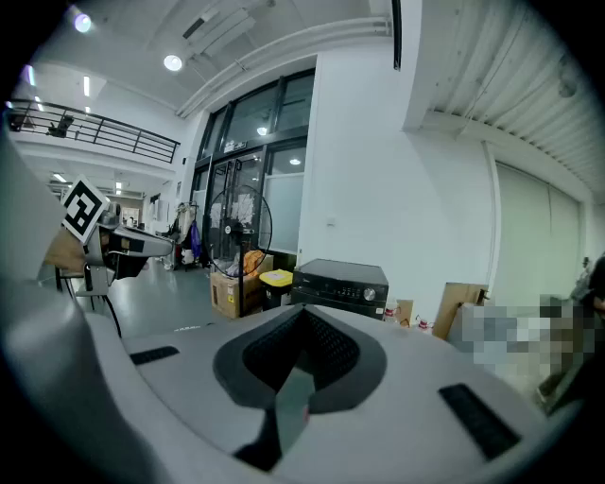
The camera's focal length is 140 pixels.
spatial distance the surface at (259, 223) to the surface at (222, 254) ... 1200 mm
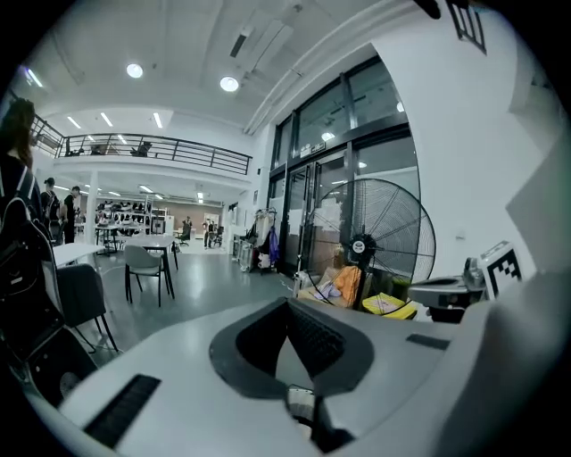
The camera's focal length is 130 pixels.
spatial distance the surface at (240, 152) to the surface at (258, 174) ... 1614 mm
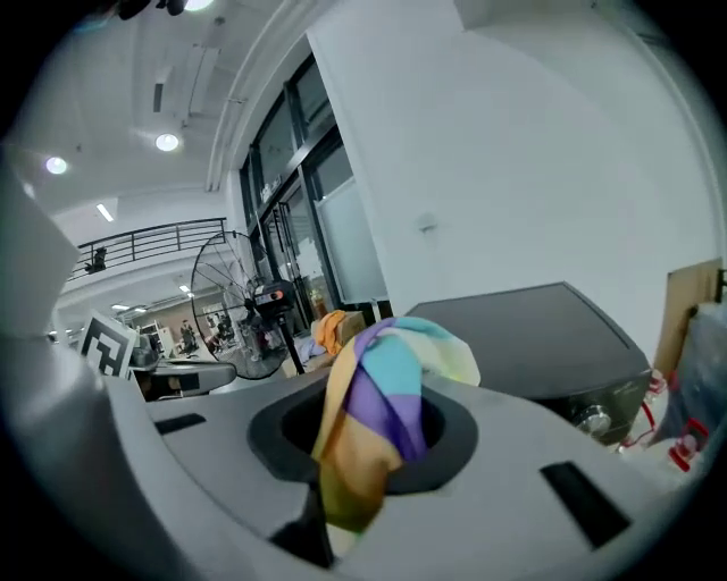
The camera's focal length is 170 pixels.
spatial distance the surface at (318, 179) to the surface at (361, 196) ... 1214 mm
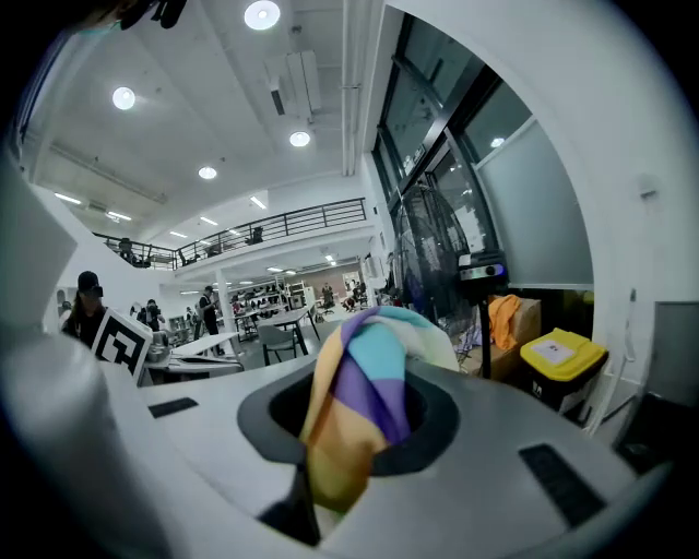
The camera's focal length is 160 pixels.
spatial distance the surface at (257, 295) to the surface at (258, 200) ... 3507 mm
